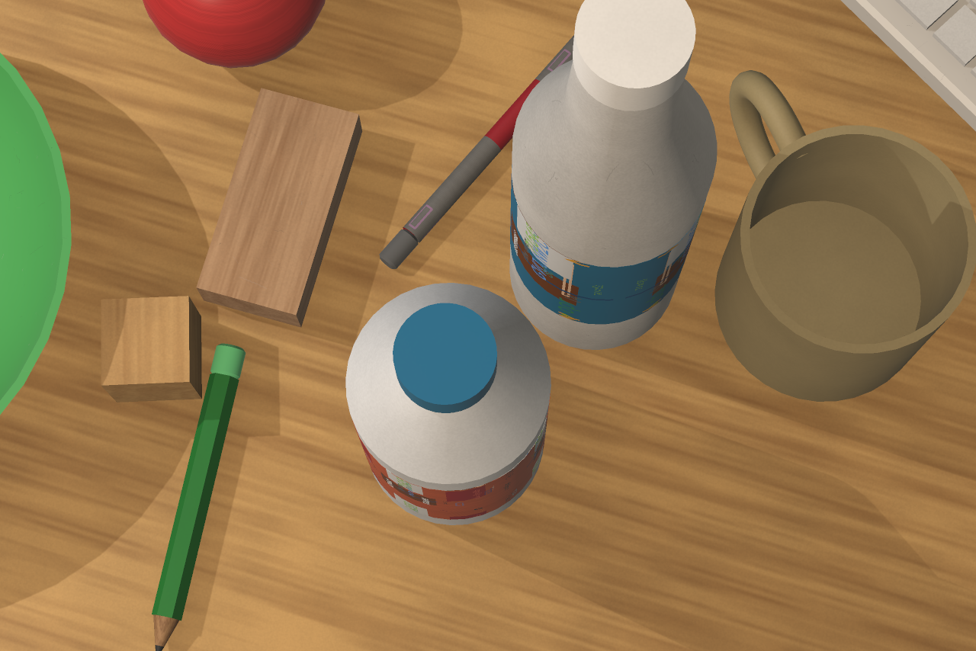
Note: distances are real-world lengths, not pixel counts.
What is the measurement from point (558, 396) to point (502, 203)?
74 mm

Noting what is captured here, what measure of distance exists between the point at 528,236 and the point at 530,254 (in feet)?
0.056

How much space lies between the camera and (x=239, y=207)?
72.0cm

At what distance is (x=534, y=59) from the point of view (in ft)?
2.468

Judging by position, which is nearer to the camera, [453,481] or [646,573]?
[453,481]

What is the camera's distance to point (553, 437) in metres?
0.720

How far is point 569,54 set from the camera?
0.744m

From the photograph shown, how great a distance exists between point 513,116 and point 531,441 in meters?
0.159

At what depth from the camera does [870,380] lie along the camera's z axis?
69.5 centimetres

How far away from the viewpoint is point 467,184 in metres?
0.735

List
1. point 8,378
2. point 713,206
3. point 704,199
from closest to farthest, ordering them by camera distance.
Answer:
point 704,199, point 8,378, point 713,206

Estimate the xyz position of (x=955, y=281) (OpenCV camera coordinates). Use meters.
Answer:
(0.151, -0.014, 0.662)

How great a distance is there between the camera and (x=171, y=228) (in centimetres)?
73.8

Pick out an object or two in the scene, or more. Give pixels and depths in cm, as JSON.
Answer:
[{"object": "pencil", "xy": [197, 491], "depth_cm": 70.7}, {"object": "pen", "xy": [464, 173], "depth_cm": 73.4}]

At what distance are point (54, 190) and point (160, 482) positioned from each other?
108 millimetres

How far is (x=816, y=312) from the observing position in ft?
2.381

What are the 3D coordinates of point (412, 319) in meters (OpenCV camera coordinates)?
(-0.022, -0.002, 0.591)

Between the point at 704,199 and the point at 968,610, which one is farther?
the point at 968,610
